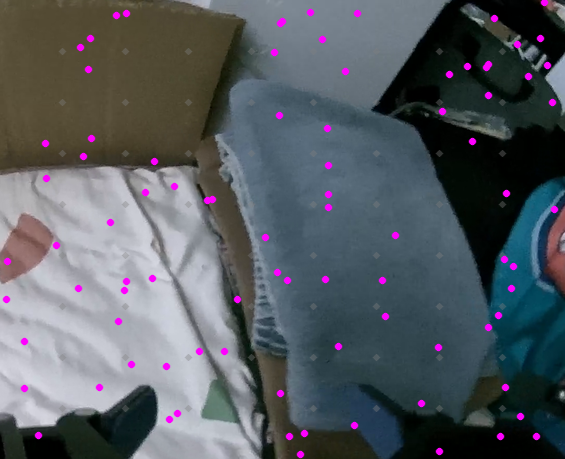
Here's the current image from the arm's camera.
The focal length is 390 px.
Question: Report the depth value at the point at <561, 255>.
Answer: 32.4 cm

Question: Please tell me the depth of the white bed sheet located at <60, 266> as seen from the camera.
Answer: 31.7 cm

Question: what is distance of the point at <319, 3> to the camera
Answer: 36.6 cm

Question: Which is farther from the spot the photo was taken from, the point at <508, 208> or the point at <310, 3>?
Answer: The point at <508, 208>

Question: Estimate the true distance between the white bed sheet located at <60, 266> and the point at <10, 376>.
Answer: 11.4 cm

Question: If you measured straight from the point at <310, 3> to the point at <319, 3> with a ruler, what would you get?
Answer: 1.0 cm

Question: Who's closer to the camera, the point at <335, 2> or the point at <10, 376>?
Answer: The point at <10, 376>

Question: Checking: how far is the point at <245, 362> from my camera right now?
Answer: 32.6 cm

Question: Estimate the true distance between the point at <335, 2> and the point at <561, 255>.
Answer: 35.2 cm

